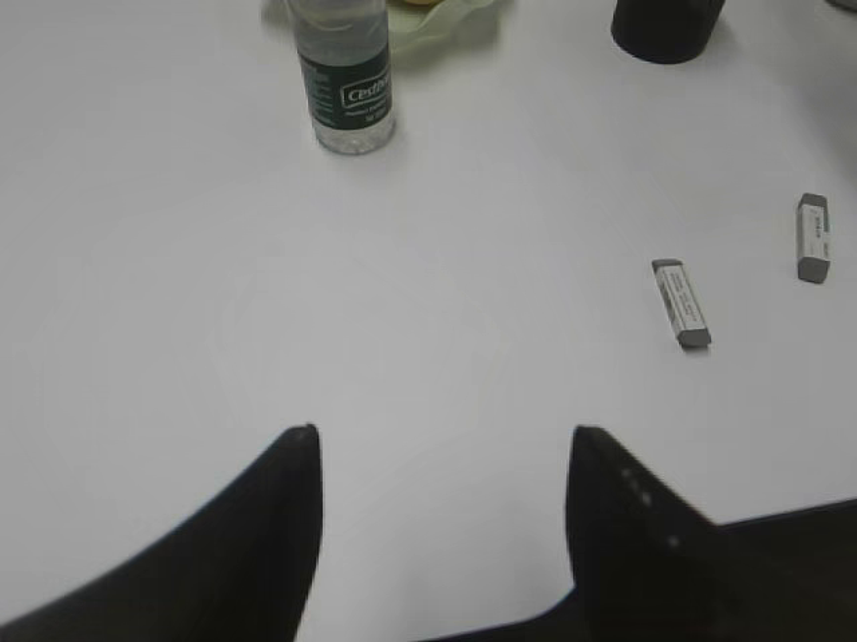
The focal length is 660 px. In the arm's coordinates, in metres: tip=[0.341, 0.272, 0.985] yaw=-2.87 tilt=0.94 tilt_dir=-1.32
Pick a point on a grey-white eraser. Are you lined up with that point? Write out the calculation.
Grey-white eraser: at (813, 214)
Where the gripper would land if lowered vertically: (422, 633)
Error right in the image ≈ 0.250 m
Error up in the image ≈ 0.244 m
Image right, in the arm's axes = (cos(yaw), sin(yaw)) = (cos(-2.87), sin(-2.87)) = (-0.963, -0.268)
Image up, in the arm's axes = (-sin(yaw), cos(yaw)) = (0.268, -0.963)
Move = error right · image right + error up · image up = 0.250 · (-0.963, -0.268) + 0.244 · (0.268, -0.963) = (-0.175, -0.302) m
New position = tip + move = (0.341, 0.272) + (-0.175, -0.302) = (0.166, -0.030) m
Distance to move = √((-0.175)² + (-0.302)²) = 0.349 m
Lined up (within 0.02 m)? 0.349 ≥ 0.02, so no
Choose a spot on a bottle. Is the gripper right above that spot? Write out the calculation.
Bottle: at (340, 34)
Where the gripper would land if lowered vertically: (422, 633)
Error right in the image ≈ -0.053 m
Error up in the image ≈ 0.304 m
Image right, in the arm's axes = (cos(yaw), sin(yaw)) = (cos(-2.87), sin(-2.87)) = (-0.963, -0.268)
Image up, in the arm's axes = (-sin(yaw), cos(yaw)) = (0.268, -0.963)
Move = error right · image right + error up · image up = -0.053 · (-0.963, -0.268) + 0.304 · (0.268, -0.963) = (0.133, -0.279) m
New position = tip + move = (0.341, 0.272) + (0.133, -0.279) = (0.474, -0.007) m
Distance to move = √(0.133² + (-0.279)²) = 0.309 m
Lined up (within 0.02 m)? 0.309 ≥ 0.02, so no
